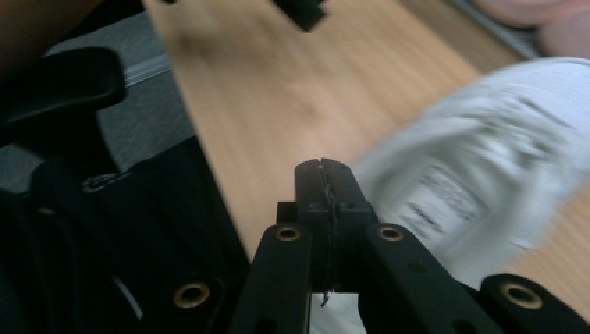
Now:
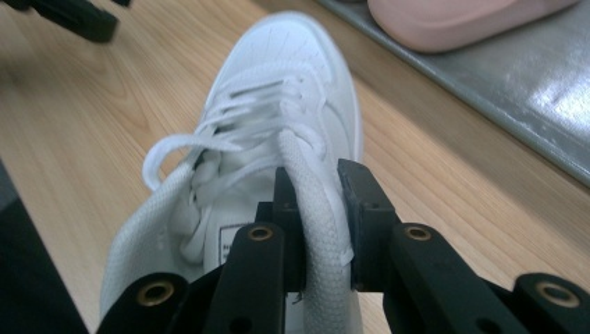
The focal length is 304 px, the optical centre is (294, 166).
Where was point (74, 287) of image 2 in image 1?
[246, 235]
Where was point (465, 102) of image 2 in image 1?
out of view
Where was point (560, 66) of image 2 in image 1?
out of view
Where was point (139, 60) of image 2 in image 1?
[309, 53]
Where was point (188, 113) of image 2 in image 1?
[352, 107]
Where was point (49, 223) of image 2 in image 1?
[227, 176]
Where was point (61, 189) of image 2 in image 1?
[238, 150]
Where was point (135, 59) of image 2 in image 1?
[305, 51]
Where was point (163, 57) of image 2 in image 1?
[330, 54]
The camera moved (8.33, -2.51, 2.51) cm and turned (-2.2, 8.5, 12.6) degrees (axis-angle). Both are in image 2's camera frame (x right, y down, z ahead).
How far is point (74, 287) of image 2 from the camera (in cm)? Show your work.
In image 1: (246, 235)
Lens distortion: small
With the camera's turn undone = (246, 235) rotated by (2.2, -8.5, -12.6) degrees = (215, 239)
Disparity in x = 215 - 74 = 141 px
Pixels from centre = 215 - 294 = -79 px
Depth = (focal length * move right - pixels from centre * move ahead) / disparity = (304 * 8.33 - (-79) * 2.51) / 141 = (2532.32 - (-198.29)) / 141 = 2730.61 / 141 = 19.4 cm
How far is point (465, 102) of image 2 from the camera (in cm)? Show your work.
In image 1: out of view, so can't triangulate
Depth by eye ≈ 23.9 cm
